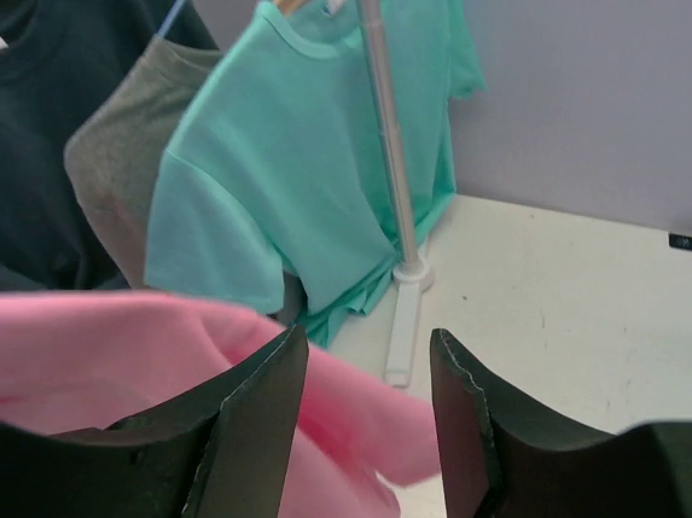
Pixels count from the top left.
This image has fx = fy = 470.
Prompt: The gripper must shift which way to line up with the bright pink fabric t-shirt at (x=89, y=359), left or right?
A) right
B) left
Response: B

